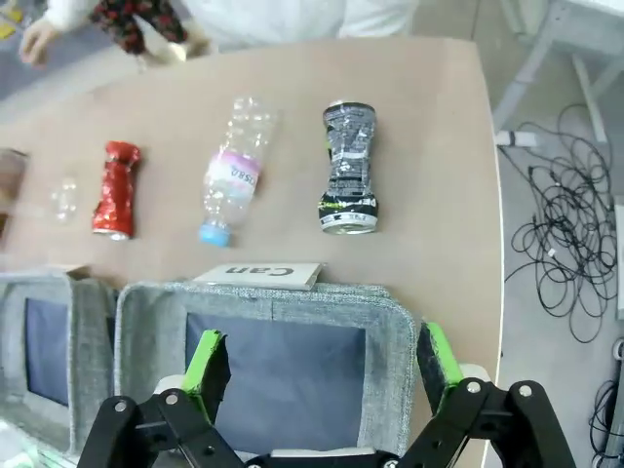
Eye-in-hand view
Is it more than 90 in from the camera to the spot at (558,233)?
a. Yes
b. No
b
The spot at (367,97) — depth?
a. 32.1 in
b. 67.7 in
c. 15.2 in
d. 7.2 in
c
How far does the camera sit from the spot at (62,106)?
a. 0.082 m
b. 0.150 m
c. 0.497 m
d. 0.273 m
c
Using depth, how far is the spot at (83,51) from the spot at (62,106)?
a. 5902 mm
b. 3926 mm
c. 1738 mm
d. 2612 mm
c
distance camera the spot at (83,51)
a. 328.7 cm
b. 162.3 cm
b
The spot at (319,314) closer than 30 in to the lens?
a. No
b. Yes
b
